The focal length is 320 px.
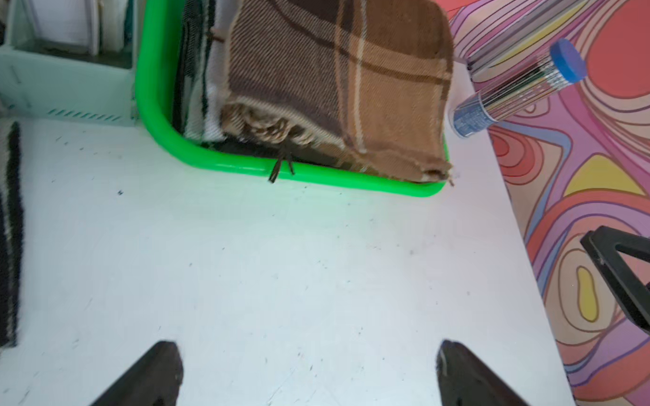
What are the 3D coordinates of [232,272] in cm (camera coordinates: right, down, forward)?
(-10.0, 6.8, 33.8)

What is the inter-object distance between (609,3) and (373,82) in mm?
580

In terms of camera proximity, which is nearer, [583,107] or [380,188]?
[380,188]

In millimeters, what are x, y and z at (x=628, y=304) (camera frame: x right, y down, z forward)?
(252, 78, 286)

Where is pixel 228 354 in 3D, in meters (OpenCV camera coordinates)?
(-0.096, 0.139, 0.316)

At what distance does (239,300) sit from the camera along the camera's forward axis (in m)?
0.335

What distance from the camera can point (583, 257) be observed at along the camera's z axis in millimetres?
641

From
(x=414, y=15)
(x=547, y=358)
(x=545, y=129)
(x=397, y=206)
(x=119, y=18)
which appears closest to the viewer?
(x=119, y=18)

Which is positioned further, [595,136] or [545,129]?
[545,129]

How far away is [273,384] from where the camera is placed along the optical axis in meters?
0.334

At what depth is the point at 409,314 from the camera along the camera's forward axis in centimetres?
45.2

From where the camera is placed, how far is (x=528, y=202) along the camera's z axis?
72.0cm

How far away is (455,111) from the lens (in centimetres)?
62.8

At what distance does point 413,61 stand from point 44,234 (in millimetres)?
398

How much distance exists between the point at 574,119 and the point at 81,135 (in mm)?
810

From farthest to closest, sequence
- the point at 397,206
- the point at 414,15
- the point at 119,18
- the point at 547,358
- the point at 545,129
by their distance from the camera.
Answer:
1. the point at 545,129
2. the point at 547,358
3. the point at 397,206
4. the point at 414,15
5. the point at 119,18

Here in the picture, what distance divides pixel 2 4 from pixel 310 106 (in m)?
0.250

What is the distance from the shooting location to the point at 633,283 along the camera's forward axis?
0.902ft

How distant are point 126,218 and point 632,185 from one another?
775 millimetres

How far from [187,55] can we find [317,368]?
0.355 m

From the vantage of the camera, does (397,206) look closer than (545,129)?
Yes

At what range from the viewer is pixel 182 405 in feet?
0.938

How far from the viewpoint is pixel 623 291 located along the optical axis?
286 millimetres
